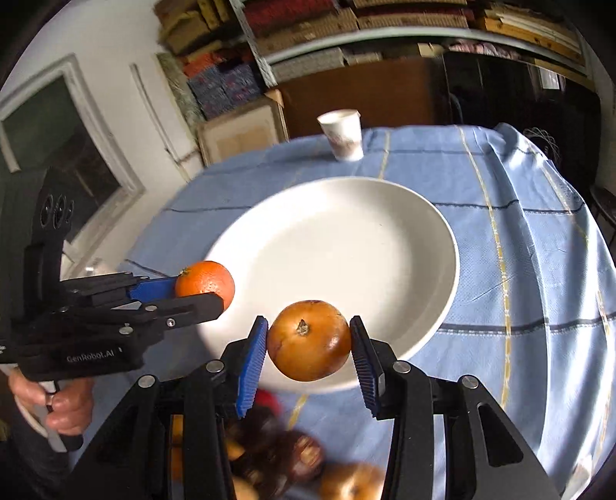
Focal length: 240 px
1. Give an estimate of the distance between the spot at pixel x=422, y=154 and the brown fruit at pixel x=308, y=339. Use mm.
381 millimetres.
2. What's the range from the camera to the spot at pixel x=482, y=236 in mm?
206 millimetres.
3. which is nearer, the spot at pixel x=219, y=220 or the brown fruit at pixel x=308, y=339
The brown fruit at pixel x=308, y=339.
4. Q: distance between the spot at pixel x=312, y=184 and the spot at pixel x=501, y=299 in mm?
256 millimetres.
